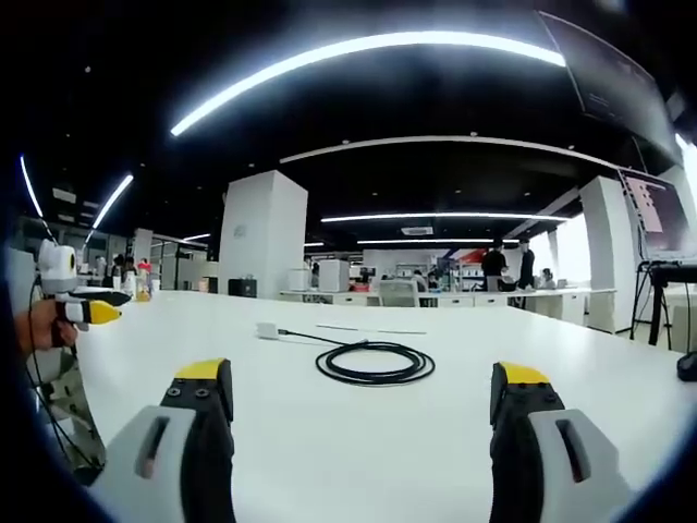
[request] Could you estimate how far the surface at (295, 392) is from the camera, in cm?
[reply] 22.0 cm
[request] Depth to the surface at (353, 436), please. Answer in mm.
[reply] 146 mm
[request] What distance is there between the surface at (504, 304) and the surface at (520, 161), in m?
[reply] 2.447 m
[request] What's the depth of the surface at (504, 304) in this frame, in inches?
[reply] 85.1 in
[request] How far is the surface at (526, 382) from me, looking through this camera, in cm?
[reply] 7.1 cm
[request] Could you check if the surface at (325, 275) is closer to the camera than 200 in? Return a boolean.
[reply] True
